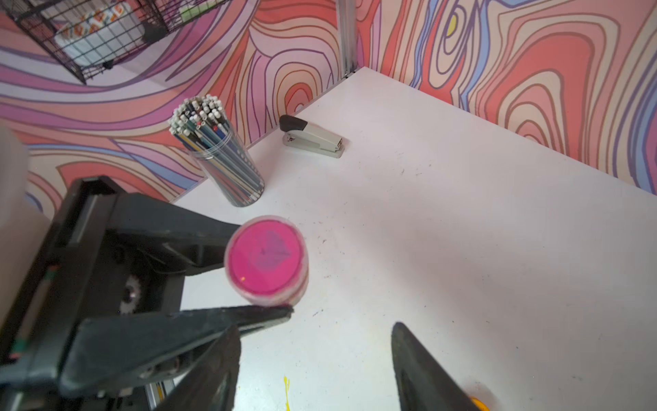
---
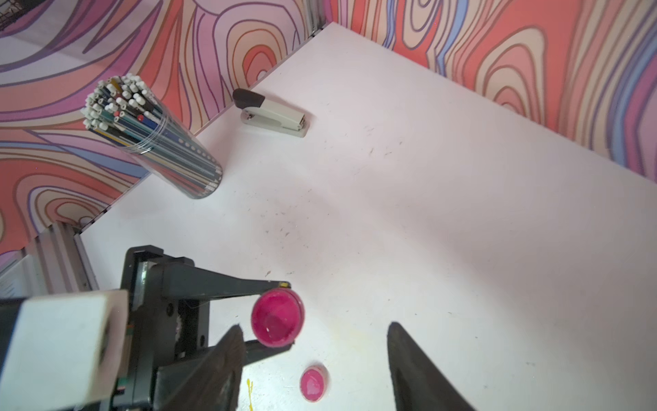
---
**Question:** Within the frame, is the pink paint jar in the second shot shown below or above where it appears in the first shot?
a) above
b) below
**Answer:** b)

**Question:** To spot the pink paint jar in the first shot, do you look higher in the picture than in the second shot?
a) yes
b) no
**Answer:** a)

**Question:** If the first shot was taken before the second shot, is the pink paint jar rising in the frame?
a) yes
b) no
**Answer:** b)

